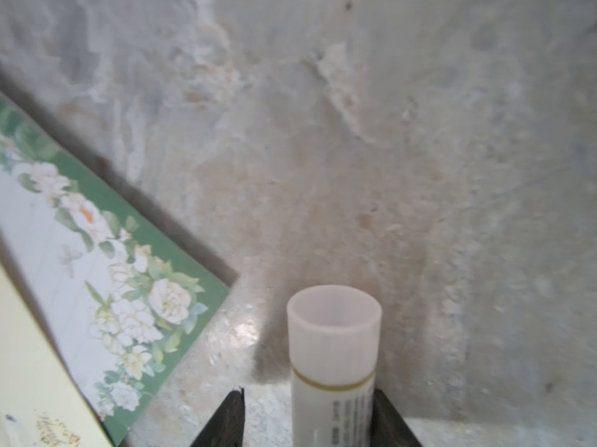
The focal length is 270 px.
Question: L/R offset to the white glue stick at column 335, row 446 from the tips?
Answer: That's 12 millimetres right.

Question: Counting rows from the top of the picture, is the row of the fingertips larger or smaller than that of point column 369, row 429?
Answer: The row number is smaller for the fingertips.

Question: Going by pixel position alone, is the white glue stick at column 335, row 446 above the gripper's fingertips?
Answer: No.

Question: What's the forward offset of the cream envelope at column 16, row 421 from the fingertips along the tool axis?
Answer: Estimated 25 millimetres.

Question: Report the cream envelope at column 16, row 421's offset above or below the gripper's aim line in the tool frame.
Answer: Move the gripper 44 millimetres down.

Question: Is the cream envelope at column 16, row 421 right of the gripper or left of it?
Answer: From what I can see, left.

